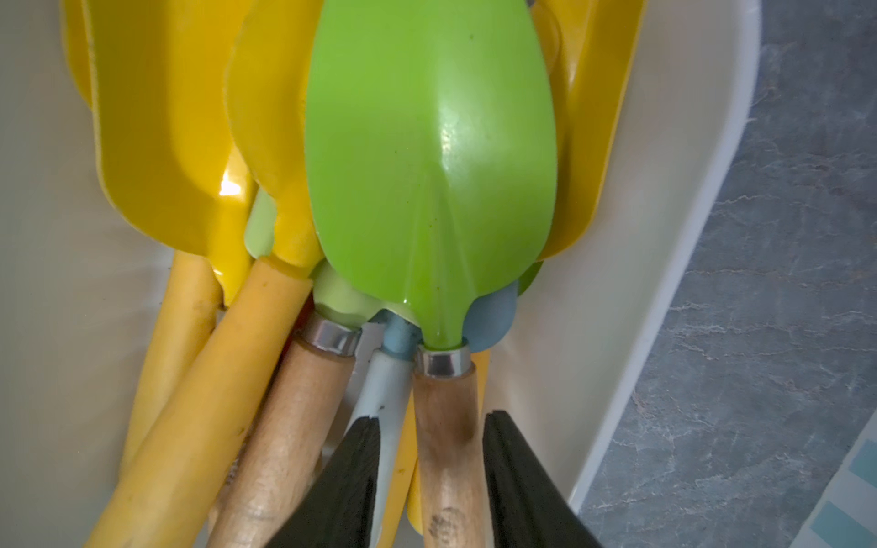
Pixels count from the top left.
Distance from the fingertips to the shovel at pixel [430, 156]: 8 cm.
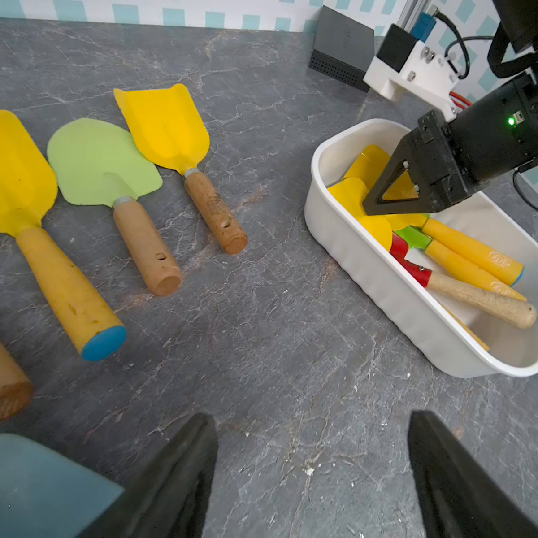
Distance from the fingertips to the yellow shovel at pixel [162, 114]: 30 cm.
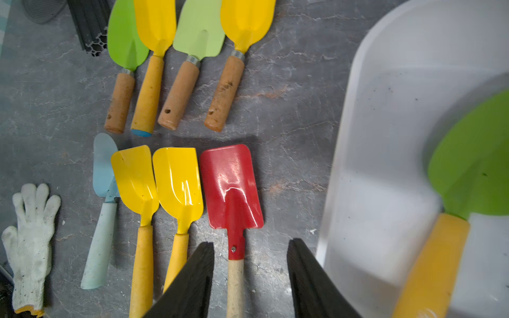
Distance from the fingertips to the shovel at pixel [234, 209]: 12 cm.
